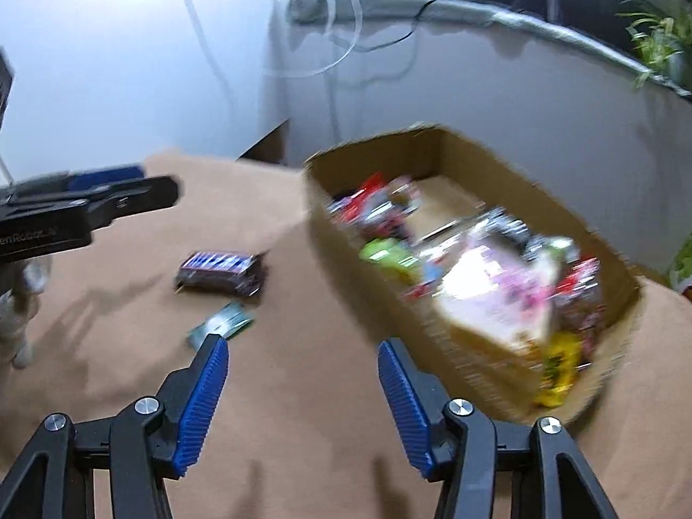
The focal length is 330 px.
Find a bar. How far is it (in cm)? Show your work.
Location: (220, 271)
Edges: (217, 293), (223, 253)
Apparent size = sqrt((223 - 217)^2 + (293 - 253)^2) = 40 px
Physical size ≈ 3.2 cm
Distance = focal length * physical size / apparent size = 330 * 3.2 / 40 = 26.4 cm
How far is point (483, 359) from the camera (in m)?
0.17
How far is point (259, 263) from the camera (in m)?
0.26
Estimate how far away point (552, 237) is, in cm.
21.5
